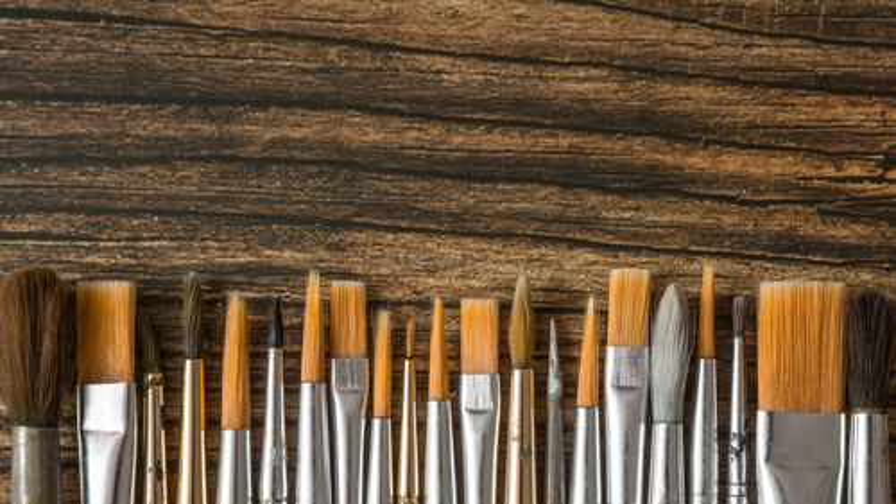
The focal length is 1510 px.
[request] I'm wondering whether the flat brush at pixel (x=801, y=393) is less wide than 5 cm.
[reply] yes
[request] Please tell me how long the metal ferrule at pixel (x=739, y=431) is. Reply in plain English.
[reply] I'd put the metal ferrule at pixel (x=739, y=431) at 4.7 cm.
